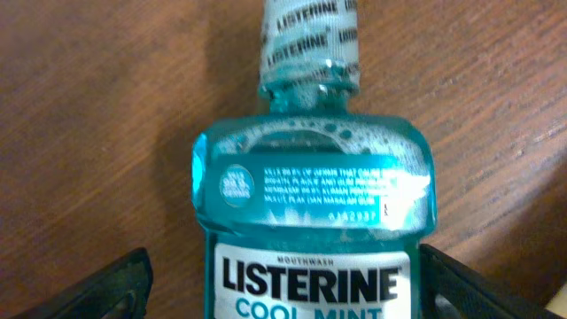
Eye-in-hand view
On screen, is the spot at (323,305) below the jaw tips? Yes
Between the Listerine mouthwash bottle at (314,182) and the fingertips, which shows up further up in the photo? The Listerine mouthwash bottle at (314,182)
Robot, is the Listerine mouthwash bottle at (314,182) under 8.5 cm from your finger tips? Yes
